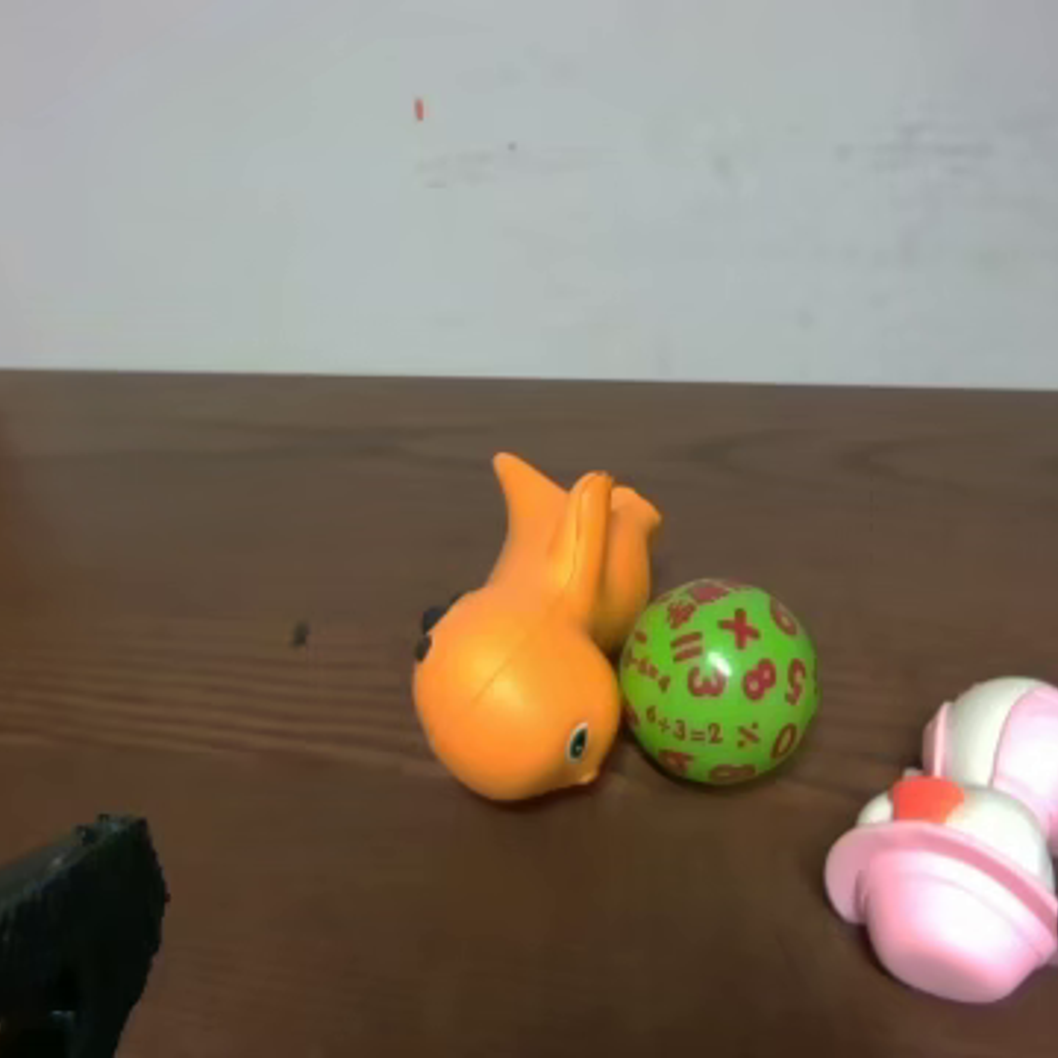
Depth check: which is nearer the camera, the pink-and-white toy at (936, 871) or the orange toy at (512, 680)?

pink-and-white toy

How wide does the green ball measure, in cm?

6.2

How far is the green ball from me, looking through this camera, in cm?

29.6

